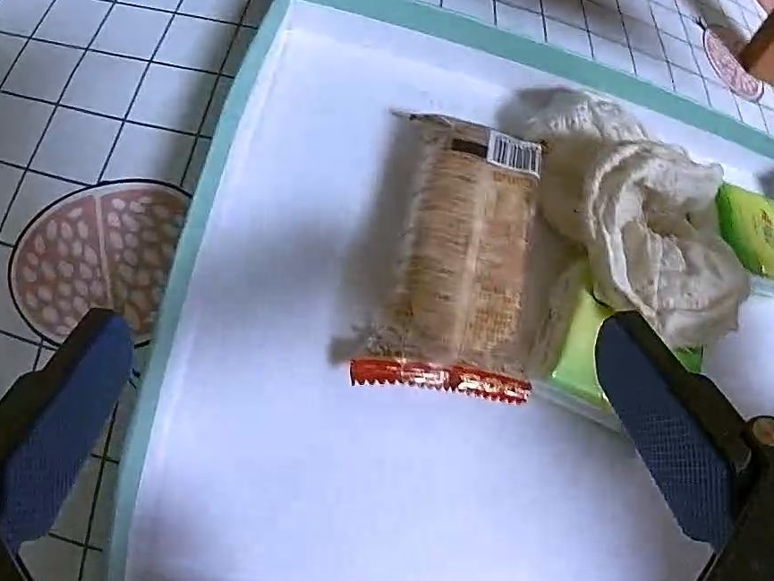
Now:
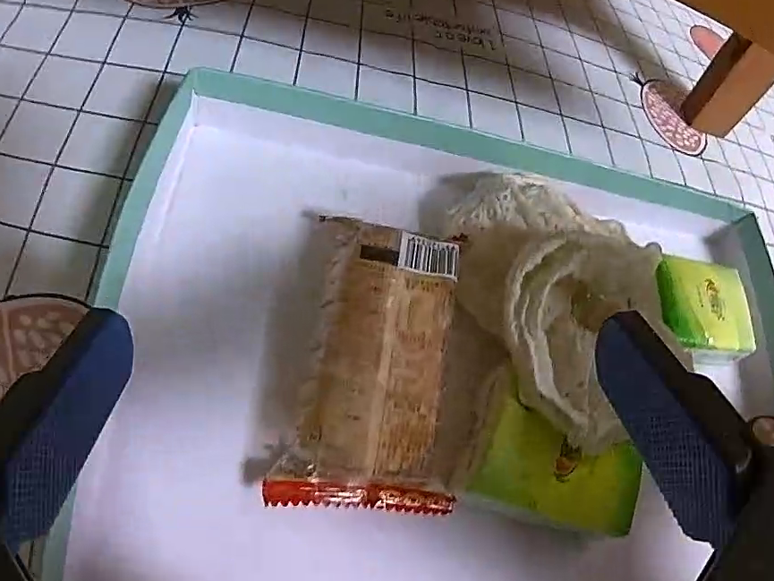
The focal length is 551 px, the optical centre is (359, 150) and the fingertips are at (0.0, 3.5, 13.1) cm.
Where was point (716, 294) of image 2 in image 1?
[769, 226]
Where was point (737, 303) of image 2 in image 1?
out of view
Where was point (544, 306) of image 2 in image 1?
[620, 204]
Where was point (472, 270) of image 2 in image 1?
[550, 174]
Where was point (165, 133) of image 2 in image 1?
[264, 34]
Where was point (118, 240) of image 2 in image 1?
[219, 130]
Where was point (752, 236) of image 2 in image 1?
out of view
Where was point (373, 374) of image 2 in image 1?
[462, 258]
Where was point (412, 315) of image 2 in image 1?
[498, 205]
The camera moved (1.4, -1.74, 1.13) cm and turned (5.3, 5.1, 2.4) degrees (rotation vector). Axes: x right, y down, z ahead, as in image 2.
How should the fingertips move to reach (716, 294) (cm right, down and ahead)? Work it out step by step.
Match in image 1: (769, 226)
Lens distortion: too large to triangulate
Depth by eye ≈ 19.3 cm
Right of the camera ≈ 15.2 cm
Down from the camera ≈ 6.1 cm
Offset = (right, down, depth) - fingertips = (15.2, 6.1, 19.3) - (0.0, 3.5, 13.1) = (15.2, 2.6, 6.2) cm
Between the fingers? no
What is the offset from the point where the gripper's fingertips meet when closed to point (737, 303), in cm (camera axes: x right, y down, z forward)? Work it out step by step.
Match in image 1: out of view, so can't triangulate
Depth by eye ≈ 19.4 cm
Right of the camera ≈ 16.7 cm
Down from the camera ≈ 6.7 cm
Offset = (right, down, depth) - fingertips = (16.7, 6.7, 19.4) - (0.0, 3.5, 13.1) = (16.7, 3.2, 6.3) cm
Between the fingers? no
